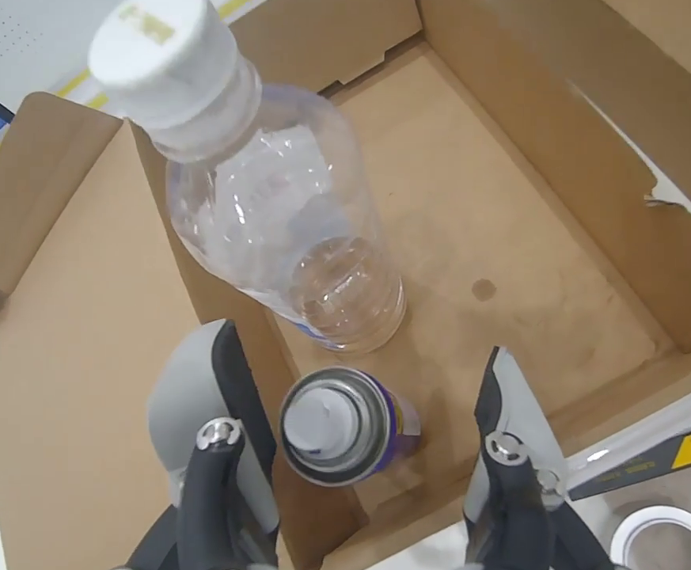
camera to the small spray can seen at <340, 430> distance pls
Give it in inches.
Depth: 4.6 inches.
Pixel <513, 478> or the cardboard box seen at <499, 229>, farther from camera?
I'd go with the cardboard box seen at <499, 229>.
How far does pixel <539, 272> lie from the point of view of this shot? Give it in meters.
Looks like 0.222 meters.
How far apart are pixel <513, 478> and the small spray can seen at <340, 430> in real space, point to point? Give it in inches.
2.2 inches
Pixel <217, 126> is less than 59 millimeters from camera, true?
No
